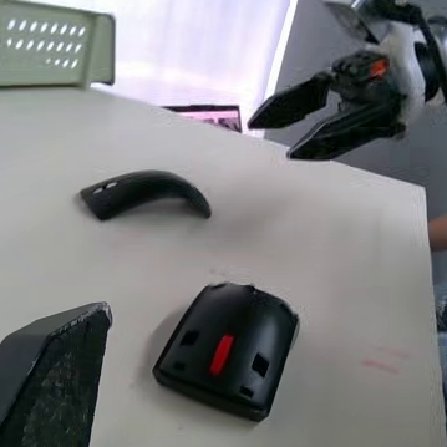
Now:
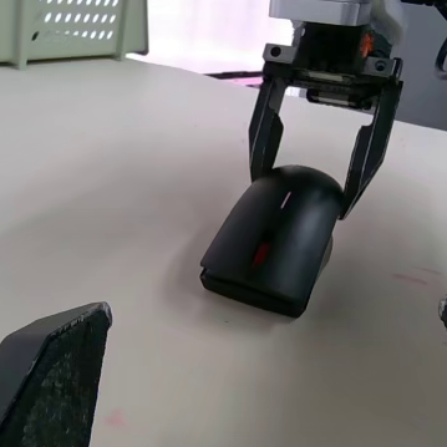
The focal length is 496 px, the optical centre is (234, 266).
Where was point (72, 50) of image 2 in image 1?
[33, 78]
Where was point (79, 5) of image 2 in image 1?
[42, 33]
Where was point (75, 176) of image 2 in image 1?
[22, 231]
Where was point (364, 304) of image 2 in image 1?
[332, 400]
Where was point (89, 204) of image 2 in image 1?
[35, 269]
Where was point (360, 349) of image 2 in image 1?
out of view
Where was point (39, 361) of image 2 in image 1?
on the gripper
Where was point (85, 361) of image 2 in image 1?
on the gripper
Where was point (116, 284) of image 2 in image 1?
hidden
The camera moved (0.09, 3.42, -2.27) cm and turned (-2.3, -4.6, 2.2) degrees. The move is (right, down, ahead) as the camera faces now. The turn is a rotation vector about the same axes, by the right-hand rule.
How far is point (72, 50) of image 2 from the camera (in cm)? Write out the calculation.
Match in image 1: (33, 78)
Lens distortion: small
Corrected for the turn = (33, 78) rotated by (2.3, 4.6, -2.2) degrees = (68, 68)
Parallax in y = 68 - 50 = 18 px
Pixels from centre = 68 - 266 = -198 px
Depth = (focal length * move down - pixels from centre * move ahead) / parallax = (496 * 3.42 - (-198) * (-2.27)) / 18 = (1696.32 - 449.46) / 18 = 1246.86 / 18 = 69.3 cm
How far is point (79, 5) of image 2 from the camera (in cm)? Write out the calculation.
Match in image 1: (42, 33)
Lens distortion: small
Corrected for the turn = (42, 33) rotated by (2.3, 4.6, -2.2) degrees = (74, 22)
Parallax in y = 22 - 5 = 17 px
Pixels from centre = 22 - 266 = -244 px
Depth = (focal length * move down - pixels from centre * move ahead) / parallax = (496 * 3.42 - (-244) * (-2.27)) / 17 = (1696.32 - 553.88) / 17 = 1142.44 / 17 = 67.2 cm
